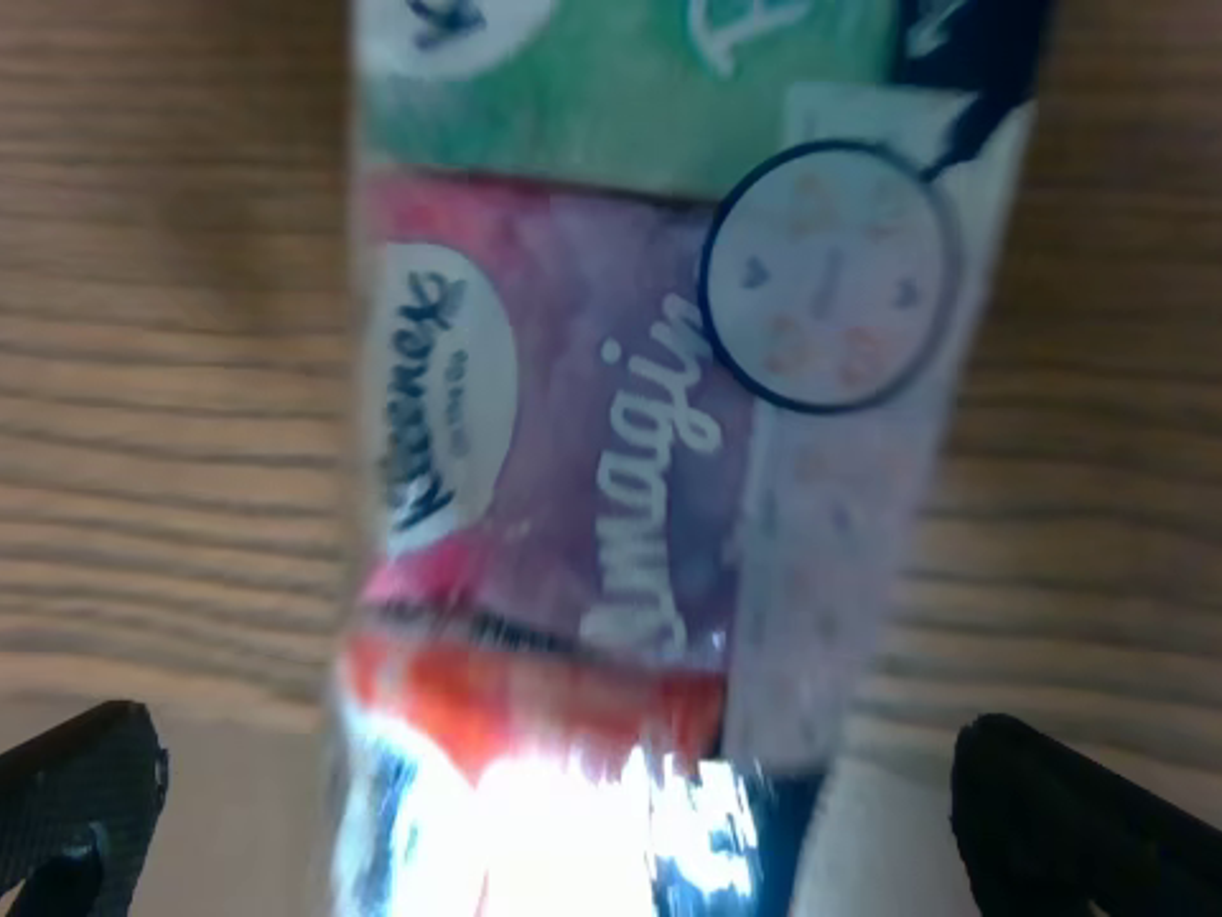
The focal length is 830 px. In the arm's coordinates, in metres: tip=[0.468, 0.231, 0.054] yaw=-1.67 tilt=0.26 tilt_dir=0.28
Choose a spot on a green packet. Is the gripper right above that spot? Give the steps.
Green packet: at (609, 92)
Where the gripper would land: (549, 739)
Offset right in the image ≈ 0.005 m
Offset up in the image ≈ 0.072 m
Image right, in the arm's axes = (cos(yaw), sin(yaw)) = (cos(-1.67), sin(-1.67)) = (-0.099, -0.995)
Image up, in the arm's axes = (-sin(yaw), cos(yaw)) = (0.995, -0.099)
Move = offset right × image right + offset up × image up = 0.005 × (-0.099, -0.995) + 0.072 × (0.995, -0.099) = (0.071, -0.012) m
New position = tip + move = (0.468, 0.231) + (0.071, -0.012) = (0.539, 0.219) m
Length of the move = √(0.071² + (-0.012)²) = 0.072 m
Lined up (within 0.02 m)? 0.072 ≥ 0.02, so no
